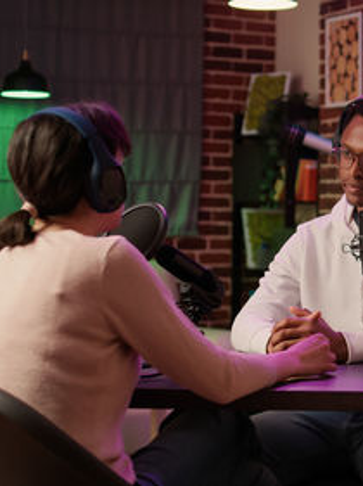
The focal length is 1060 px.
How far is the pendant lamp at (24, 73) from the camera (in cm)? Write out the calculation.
Edge pixels: (0, 92), (51, 92)
Actual size parallel to the image plane ≈ 28.0 cm
Size in the image = 51 − 0 = 51 px
Distance = focal length × actual size ÷ size in the image = 1060 × 28.0 ÷ 51 = 582.0 cm
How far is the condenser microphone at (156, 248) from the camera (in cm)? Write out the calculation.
Edge pixels: (120, 220), (222, 294)
Actual size parallel to the image plane ≈ 25.4 cm
Size in the image = √((222 − 120)² + (294 − 220)²) = 126 px
Distance = focal length × actual size ÷ size in the image = 1060 × 25.4 ÷ 126 = 213.7 cm
